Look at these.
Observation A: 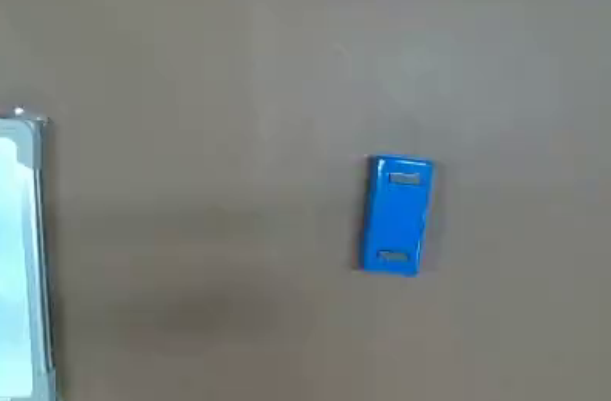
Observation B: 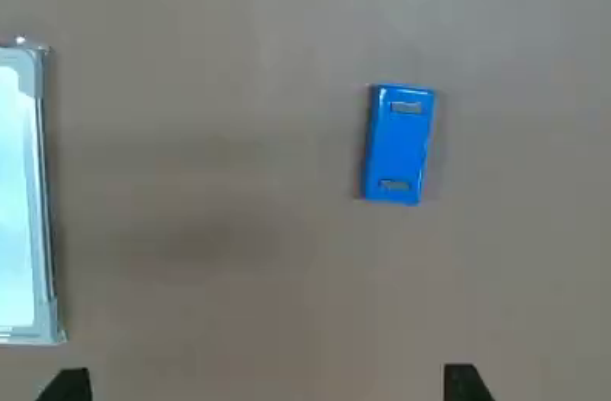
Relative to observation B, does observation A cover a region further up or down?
Up
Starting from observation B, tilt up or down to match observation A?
Up
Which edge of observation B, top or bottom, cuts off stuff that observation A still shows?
Top
